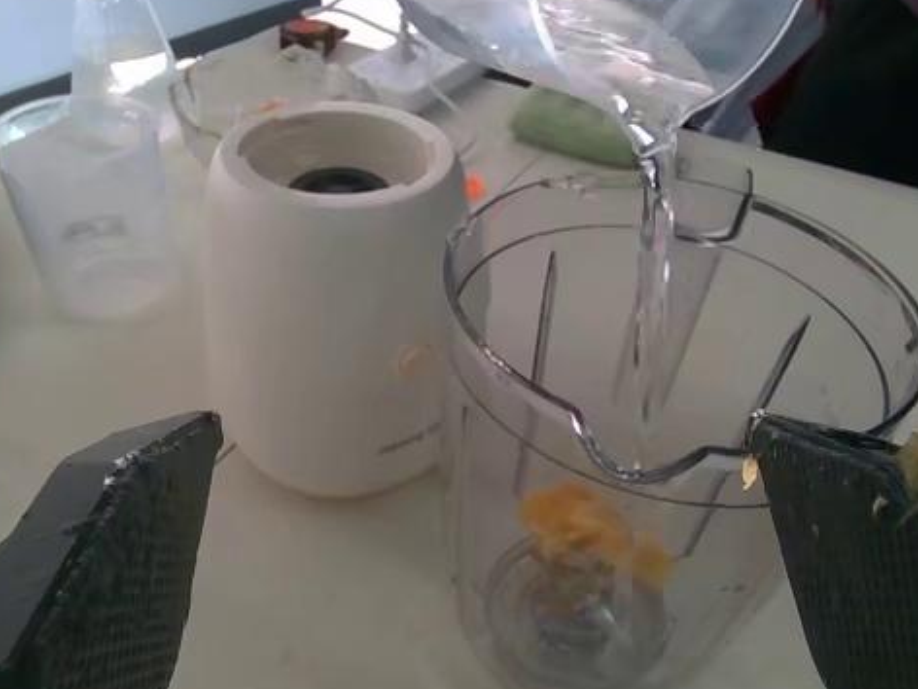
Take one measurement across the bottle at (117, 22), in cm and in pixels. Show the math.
True size ≈ 6.4 cm
Edge pixels: (75, 25), (156, 21)
Size in the image = √((156 − 75)² + (25 − 21)²) = 81 px
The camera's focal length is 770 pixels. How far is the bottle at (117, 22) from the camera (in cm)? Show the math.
Depth = focal length × true size / size in the image = 770 × 6.4 / 81 = 60.8 cm
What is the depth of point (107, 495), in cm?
7.0
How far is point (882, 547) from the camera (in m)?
0.07
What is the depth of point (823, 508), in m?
0.08
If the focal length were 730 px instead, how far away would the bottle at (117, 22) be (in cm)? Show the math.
Depth = focal length × true size / size in the image = 730 × 6.4 / 81 = 57.7 cm
